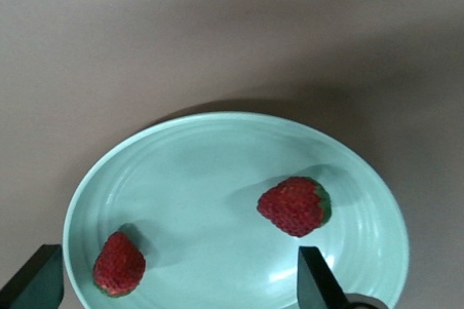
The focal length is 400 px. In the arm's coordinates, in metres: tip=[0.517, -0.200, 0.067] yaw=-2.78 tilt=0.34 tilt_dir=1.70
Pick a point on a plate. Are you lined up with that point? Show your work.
Plate: pixel (184, 162)
Going straight down, the gripper lands at: (198, 161)
Gap right in the picture ~ -0.008 m
Gap up in the picture ~ -0.001 m
Picture right, in the arm's axes = (cos(yaw), sin(yaw)) = (cos(-2.78), sin(-2.78)) = (-0.935, -0.354)
Picture up, in the arm's axes = (-sin(yaw), cos(yaw)) = (0.354, -0.935)
Move = gap right * picture right + gap up * picture up = -0.008 * (-0.935, -0.354) + (-0.001) * (0.354, -0.935) = (0.007, 0.004) m
New position = tip + move = (0.517, -0.200) + (0.007, 0.004) = (0.524, -0.196) m
Length of the move = sqrt(0.007**2 + 0.004**2) = 0.008 m
Lined up (within 0.02 m)? 0.008 < 0.02, so yes
